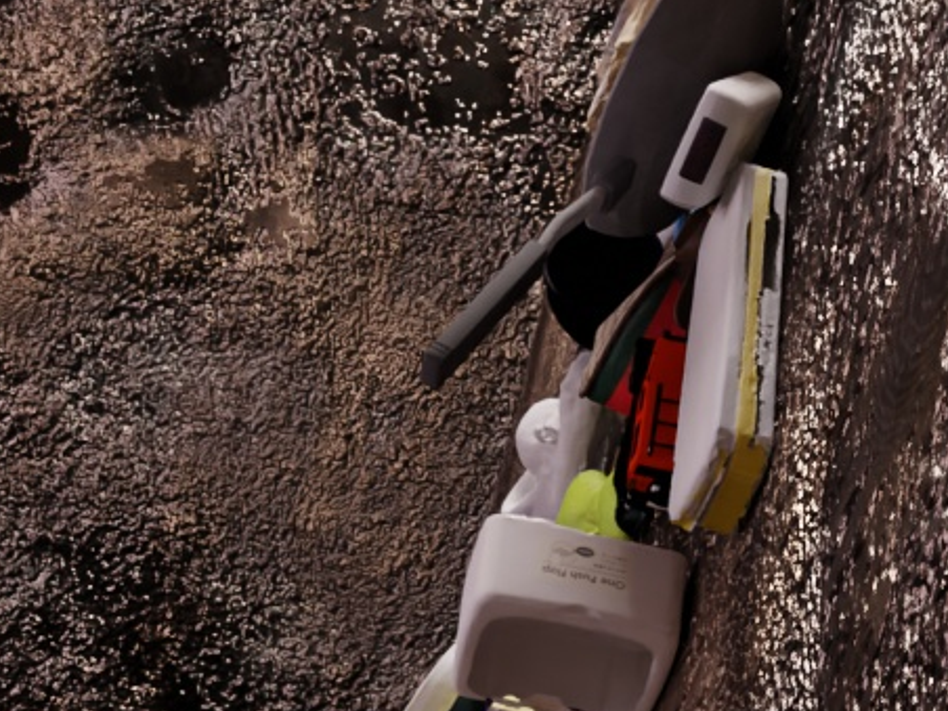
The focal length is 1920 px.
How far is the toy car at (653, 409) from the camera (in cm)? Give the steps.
Edge pixels: (667, 334), (642, 502)
True size across the line of sight ≈ 8.3 cm
Size in pixels = sqrt((667 - 642)^2 + (502 - 334)^2) = 170 px
Distance from the camera = focal length * true size / size in pixels = 1920 * 8.3 / 170 = 93.7 cm
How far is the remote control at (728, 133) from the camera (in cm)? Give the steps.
Edge pixels: (753, 71), (683, 210)
True size across the line of sight ≈ 7.9 cm
Size in pixels = sqrt((753 - 683)^2 + (210 - 71)^2) = 156 px
Distance from the camera = focal length * true size / size in pixels = 1920 * 7.9 / 156 = 97.2 cm
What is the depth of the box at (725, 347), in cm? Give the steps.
Edge pixels: (755, 165), (716, 532)
True size across the line of sight ≈ 17.1 cm
Size in pixels = sqrt((755 - 716)^2 + (532 - 165)^2) = 369 px
Distance from the camera = focal length * true size / size in pixels = 1920 * 17.1 / 369 = 89.0 cm
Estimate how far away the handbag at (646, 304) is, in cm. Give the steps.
Edge pixels: (709, 203), (586, 399)
True size across the line of sight ≈ 12.9 cm
Size in pixels = sqrt((709 - 586)^2 + (399 - 203)^2) = 231 px
Distance from the camera = focal length * true size / size in pixels = 1920 * 12.9 / 231 = 107.2 cm
